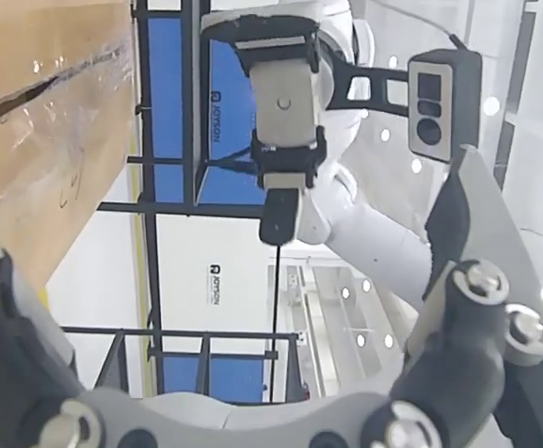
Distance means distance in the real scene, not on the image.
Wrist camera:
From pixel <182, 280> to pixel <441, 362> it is 3.8 m.
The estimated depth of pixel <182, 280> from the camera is 3.8 m.
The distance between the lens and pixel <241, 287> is 3.9 m.
